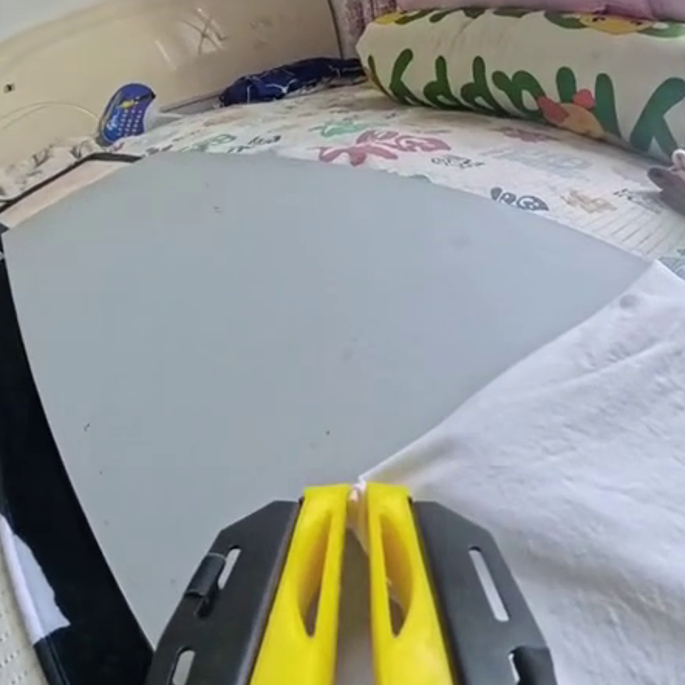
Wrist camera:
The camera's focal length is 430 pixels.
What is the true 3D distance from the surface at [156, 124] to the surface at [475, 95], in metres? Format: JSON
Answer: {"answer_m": 2.069}
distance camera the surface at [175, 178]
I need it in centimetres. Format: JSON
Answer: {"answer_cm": 129.6}
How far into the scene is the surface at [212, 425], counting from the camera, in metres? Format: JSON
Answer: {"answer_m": 0.406}
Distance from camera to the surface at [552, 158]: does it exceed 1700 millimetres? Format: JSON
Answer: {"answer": false}
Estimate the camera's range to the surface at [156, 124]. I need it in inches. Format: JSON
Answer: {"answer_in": 106.3}
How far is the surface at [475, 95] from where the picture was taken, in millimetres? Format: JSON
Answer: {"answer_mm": 1674}
